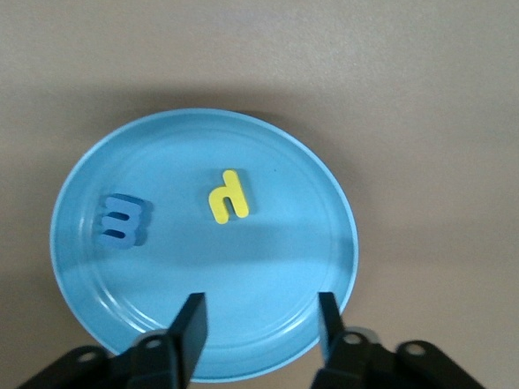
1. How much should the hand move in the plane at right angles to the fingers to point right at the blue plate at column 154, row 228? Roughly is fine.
Left 8 centimetres, up 2 centimetres
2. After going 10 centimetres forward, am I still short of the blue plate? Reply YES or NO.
NO
